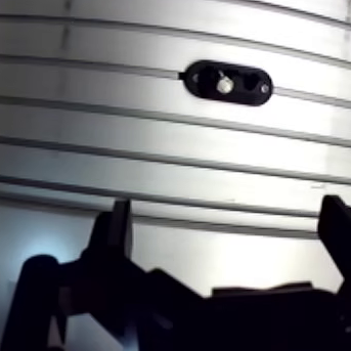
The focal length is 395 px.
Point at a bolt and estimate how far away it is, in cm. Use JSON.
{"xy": [223, 83], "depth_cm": 39.7}
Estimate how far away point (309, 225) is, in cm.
49.5
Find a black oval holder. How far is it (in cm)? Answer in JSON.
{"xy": [254, 87], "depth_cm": 43.9}
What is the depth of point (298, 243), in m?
0.484
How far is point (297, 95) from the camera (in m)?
0.459
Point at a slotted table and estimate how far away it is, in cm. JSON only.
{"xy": [76, 130], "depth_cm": 45.9}
